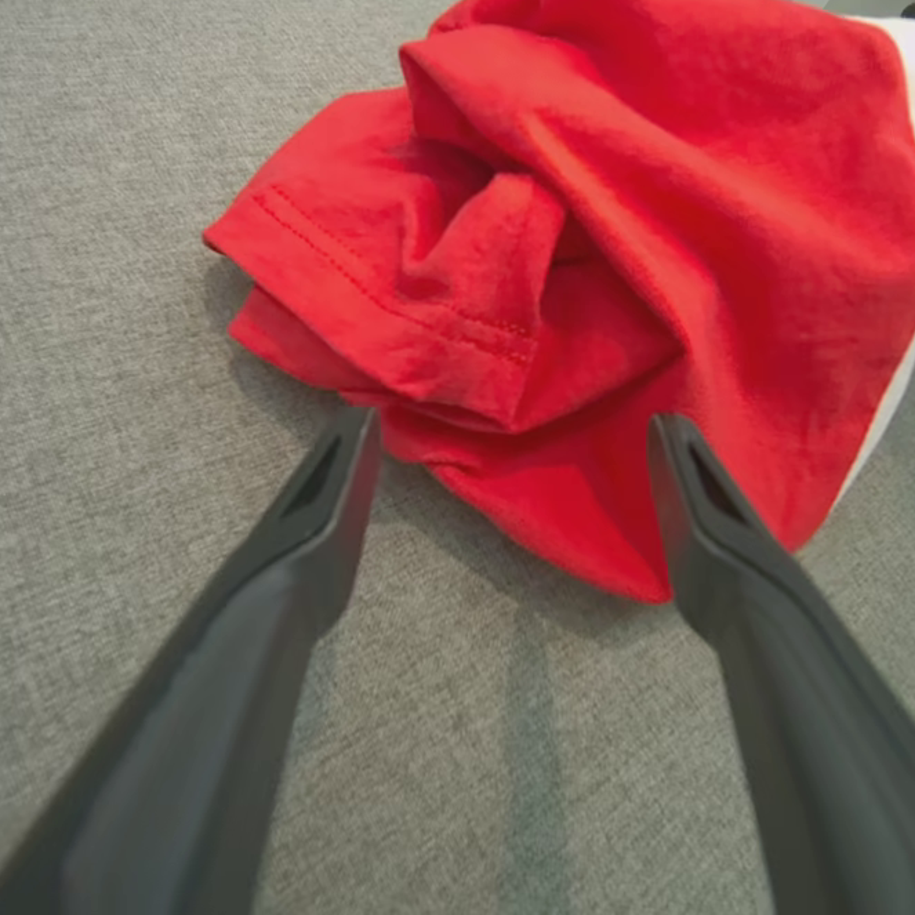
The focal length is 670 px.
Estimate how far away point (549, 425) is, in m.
0.134
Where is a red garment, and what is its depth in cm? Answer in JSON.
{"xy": [574, 240], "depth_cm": 12.8}
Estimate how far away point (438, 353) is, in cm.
12.2
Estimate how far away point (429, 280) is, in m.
0.123
